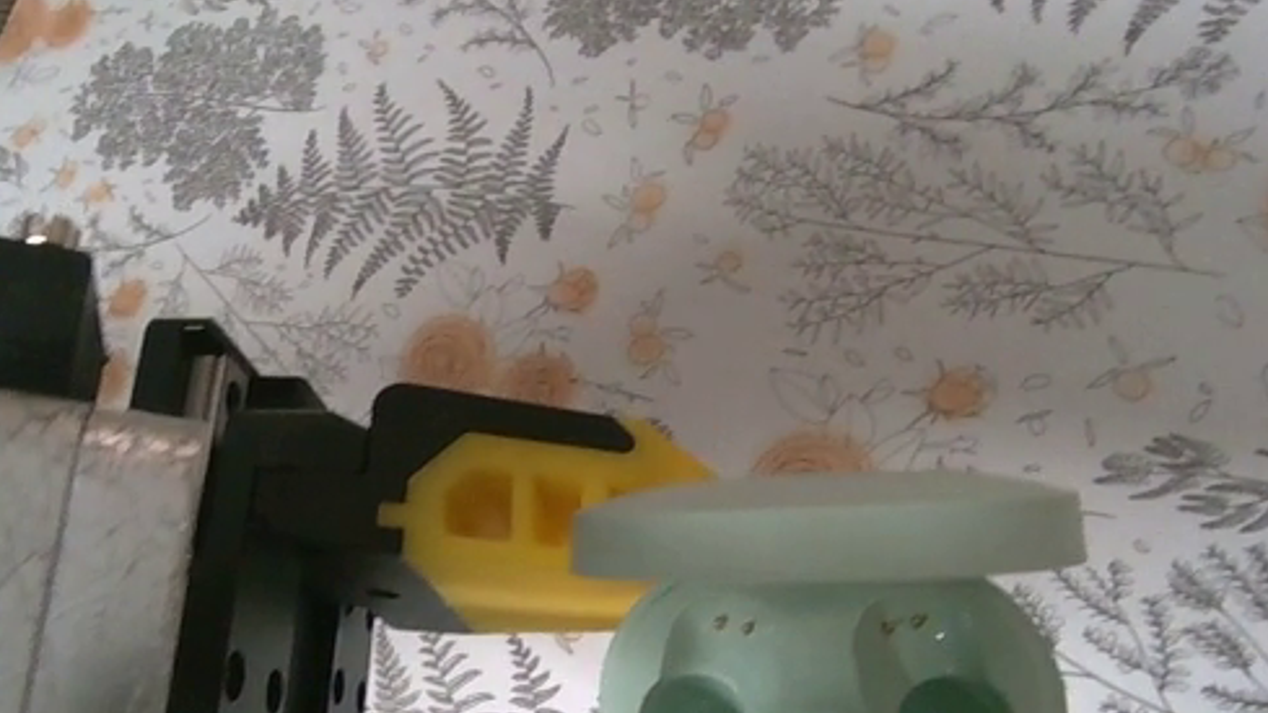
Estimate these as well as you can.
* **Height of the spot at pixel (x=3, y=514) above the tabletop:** 10.8 inches
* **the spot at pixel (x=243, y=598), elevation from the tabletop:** 8.6 inches
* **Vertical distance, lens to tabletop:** 12.9 inches
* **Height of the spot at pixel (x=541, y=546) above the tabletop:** 7.7 inches
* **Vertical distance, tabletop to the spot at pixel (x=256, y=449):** 8.6 inches
